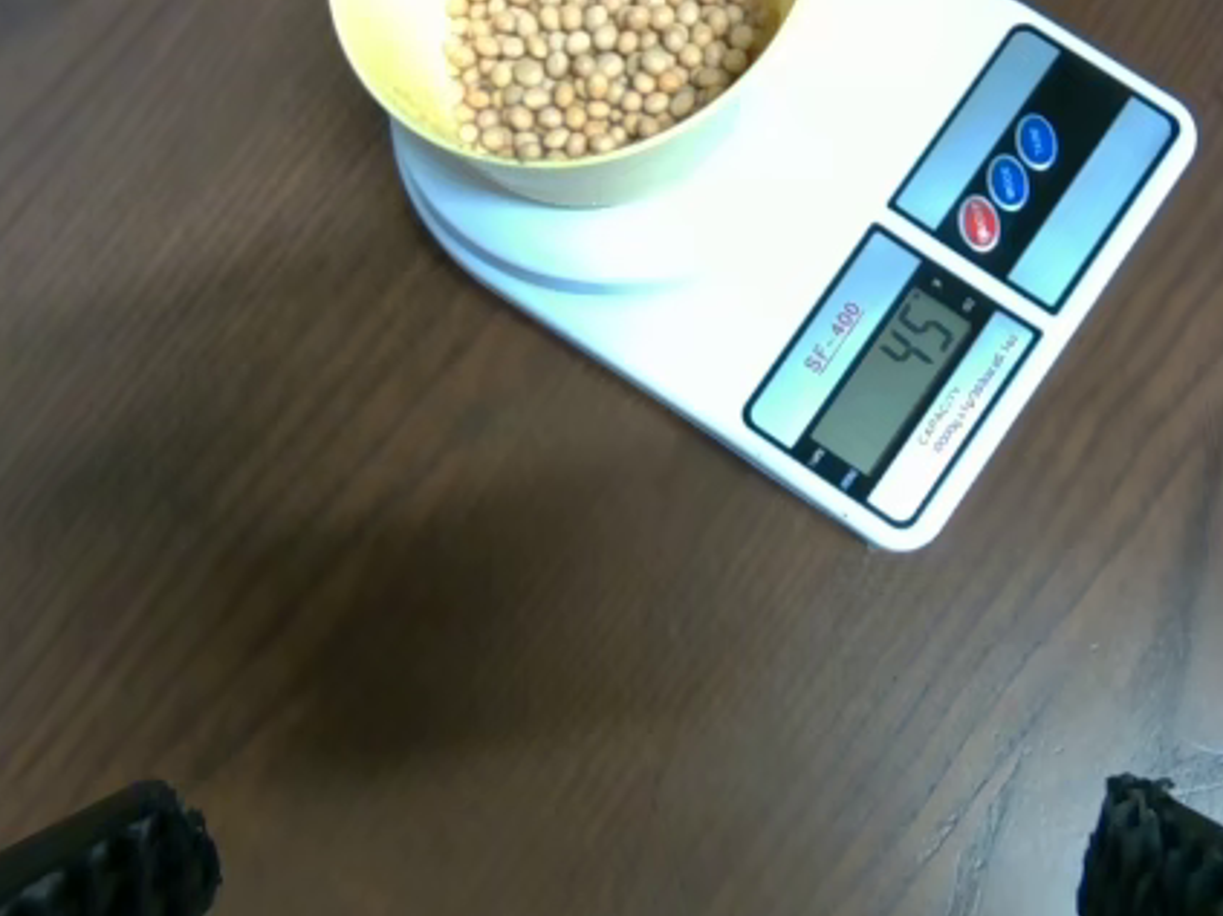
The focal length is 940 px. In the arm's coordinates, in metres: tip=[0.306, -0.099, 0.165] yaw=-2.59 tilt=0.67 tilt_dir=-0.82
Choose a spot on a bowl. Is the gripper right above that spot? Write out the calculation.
Bowl: at (611, 177)
Spot straight below the gripper: (744, 762)
Offset right in the image ≈ -0.026 m
Offset up in the image ≈ 0.138 m
Image right, in the arm's axes = (cos(yaw), sin(yaw)) = (cos(-2.59), sin(-2.59)) = (-0.852, -0.524)
Image up, in the arm's axes = (-sin(yaw), cos(yaw)) = (0.524, -0.852)
Move = offset right · image right + offset up · image up = -0.026 · (-0.852, -0.524) + 0.138 · (0.524, -0.852) = (0.094, -0.104) m
New position = tip + move = (0.306, -0.099) + (0.094, -0.104) = (0.400, -0.203) m
Distance to move = √(0.094² + (-0.104)²) = 0.140 m
Lined up (within 0.02 m)? 0.140 ≥ 0.02, so no
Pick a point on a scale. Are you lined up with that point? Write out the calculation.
Scale: at (837, 296)
Spot straight below the gripper: (744, 762)
Offset right in the image ≈ 0.029 m
Offset up in the image ≈ 0.125 m
Image right, in the arm's axes = (cos(yaw), sin(yaw)) = (cos(-2.59), sin(-2.59)) = (-0.852, -0.524)
Image up, in the arm's axes = (-sin(yaw), cos(yaw)) = (0.524, -0.852)
Move = offset right · image right + offset up · image up = 0.029 · (-0.852, -0.524) + 0.125 · (0.524, -0.852) = (0.041, -0.122) m
New position = tip + move = (0.306, -0.099) + (0.041, -0.122) = (0.347, -0.221) m
Distance to move = √(0.041² + (-0.122)²) = 0.129 m
Lined up (within 0.02 m)? 0.129 ≥ 0.02, so no
